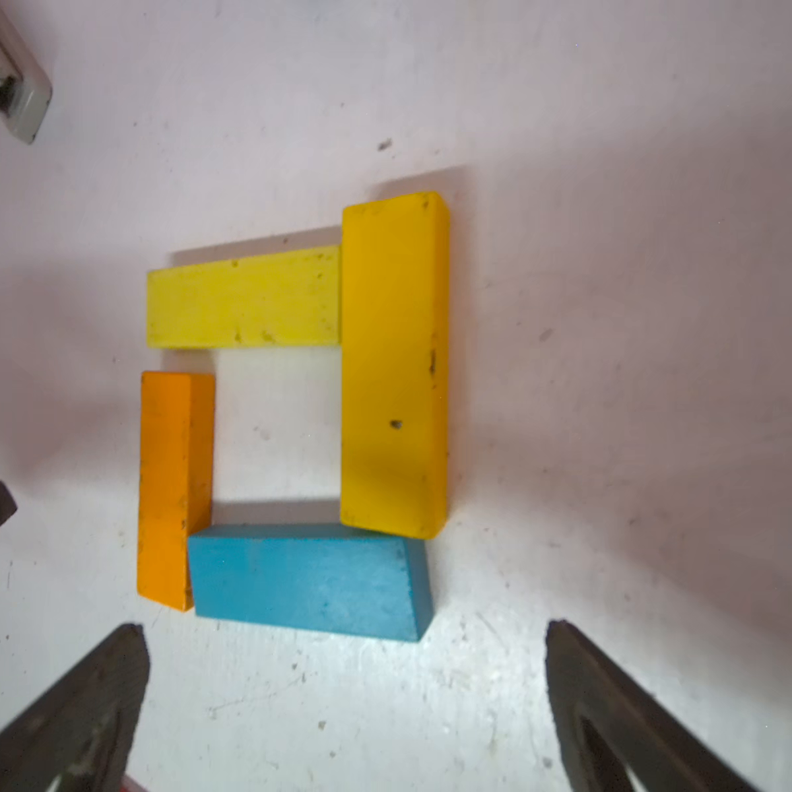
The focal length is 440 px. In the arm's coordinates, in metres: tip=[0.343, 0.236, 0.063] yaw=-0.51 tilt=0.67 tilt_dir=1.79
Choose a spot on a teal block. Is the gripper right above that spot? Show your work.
Teal block: at (333, 579)
Spot straight below the gripper: (430, 576)
Offset right in the image ~ -0.030 m
Offset up in the image ~ -0.003 m
Image right, in the arm's axes = (cos(yaw), sin(yaw)) = (cos(-0.51), sin(-0.51)) = (0.873, -0.488)
Image up, in the arm's axes = (-sin(yaw), cos(yaw)) = (0.488, 0.873)
Move = offset right * image right + offset up * image up = -0.030 * (0.873, -0.488) + (-0.003) * (0.488, 0.873) = (-0.028, 0.012) m
Target = tip + move = (0.343, 0.236) + (-0.028, 0.012) = (0.315, 0.248) m
Length of the move = sqrt((-0.028)**2 + 0.012**2) = 0.030 m
Lined up (within 0.02 m)? 0.030 >= 0.02, so no
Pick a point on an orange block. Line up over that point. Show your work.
Orange block: at (175, 488)
Spot straight below the gripper: (430, 576)
Offset right in the image ~ -0.103 m
Offset up in the image ~ 0.018 m
Image right, in the arm's axes = (cos(yaw), sin(yaw)) = (cos(-0.51), sin(-0.51)) = (0.873, -0.488)
Image up, in the arm's axes = (-sin(yaw), cos(yaw)) = (0.488, 0.873)
Move = offset right * image right + offset up * image up = -0.103 * (0.873, -0.488) + 0.018 * (0.488, 0.873) = (-0.081, 0.066) m
Target = tip + move = (0.343, 0.236) + (-0.081, 0.066) = (0.262, 0.302) m
Length of the move = sqrt((-0.081)**2 + 0.066**2) = 0.104 m
Lined up before moving (within 0.02 m)? 0.104 >= 0.02, so no
